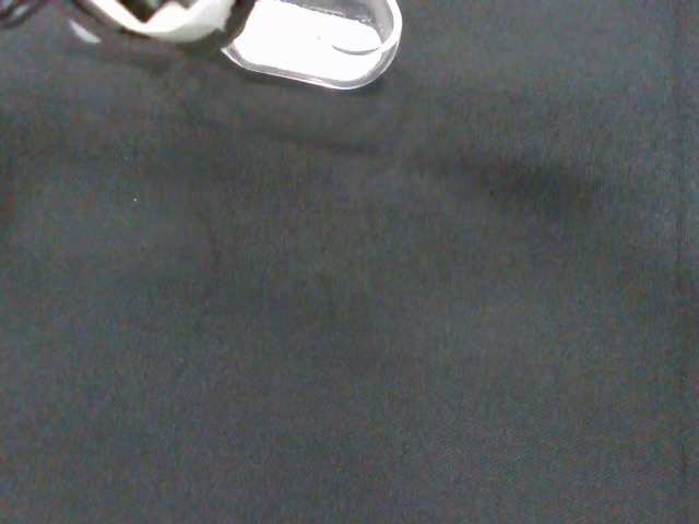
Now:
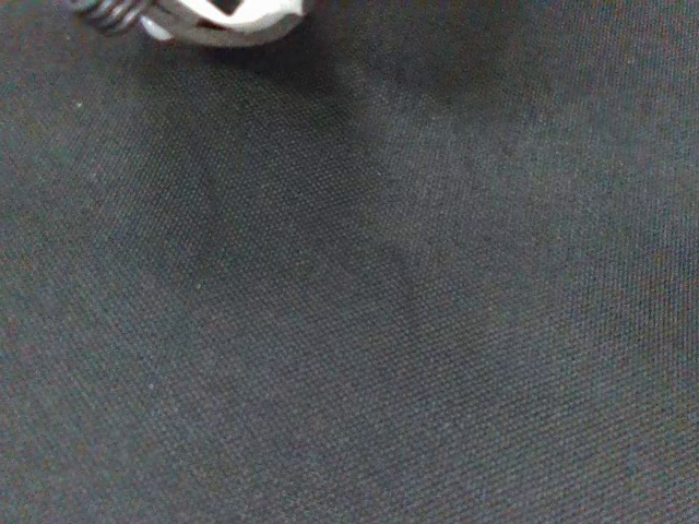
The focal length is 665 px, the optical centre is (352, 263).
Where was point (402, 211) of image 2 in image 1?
[328, 251]
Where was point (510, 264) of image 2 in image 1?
[393, 280]
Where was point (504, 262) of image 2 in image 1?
[389, 279]
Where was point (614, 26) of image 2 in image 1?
[469, 126]
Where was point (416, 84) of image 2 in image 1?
[339, 172]
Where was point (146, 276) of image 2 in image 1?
[175, 298]
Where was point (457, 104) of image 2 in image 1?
[364, 183]
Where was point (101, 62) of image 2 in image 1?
[145, 171]
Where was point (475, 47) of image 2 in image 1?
[378, 146]
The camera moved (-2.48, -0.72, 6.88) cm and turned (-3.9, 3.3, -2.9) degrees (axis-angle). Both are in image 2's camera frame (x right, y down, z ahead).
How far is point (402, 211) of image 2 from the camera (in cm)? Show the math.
In image 1: (328, 251)
Lens distortion: small
Corrected for the turn = (328, 251) rotated by (3.9, -3.3, 2.9) degrees = (291, 203)
Disparity in x = 291 - 402 = -111 px
Pixels from centre = 291 - 352 = -61 px
Depth = (focal length * move right - pixels from centre * move ahead) / disparity = (665 * (-2.48) - (-61) * 6.88) / (-111) = (-1649.2 - (-419.68)) / (-111) = -1229.52 / (-111) = 11.1 cm
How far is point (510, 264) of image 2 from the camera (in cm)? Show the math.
In image 1: (393, 280)
Lens distortion: small
Corrected for the turn = (393, 280) rotated by (3.9, -3.3, 2.9) degrees = (355, 236)
Disparity in x = 355 - 510 = -155 px
Pixels from centre = 355 - 352 = 3 px
Depth = (focal length * move right - pixels from centre * move ahead) / disparity = (665 * (-2.48) - 3 * 6.88) / (-155) = (-1649.2 - 20.64) / (-155) = -1669.84 / (-155) = 10.8 cm
